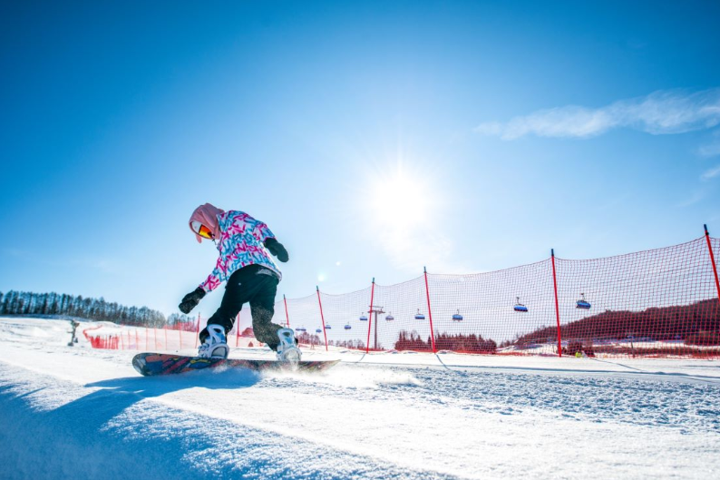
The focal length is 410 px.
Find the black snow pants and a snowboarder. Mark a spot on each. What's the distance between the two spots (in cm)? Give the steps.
Black snow pants: at (258, 299), depth ≈ 309.6 cm
Snowboarder: at (240, 279), depth ≈ 304.5 cm
Difference in the image plane ≈ 19.8 cm
Depth difference = 309.6 − 304.5 = 5.1 cm
Distance = √(difference in the image plane² + depth difference²) = √(19.8² + 5.1²) = 20.4 cm
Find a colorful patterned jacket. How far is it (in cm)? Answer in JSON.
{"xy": [239, 247], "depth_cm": 315.8}
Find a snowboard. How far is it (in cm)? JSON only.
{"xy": [198, 363], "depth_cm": 242.7}
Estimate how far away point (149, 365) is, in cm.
228.2
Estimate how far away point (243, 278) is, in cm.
304.9
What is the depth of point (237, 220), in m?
3.249
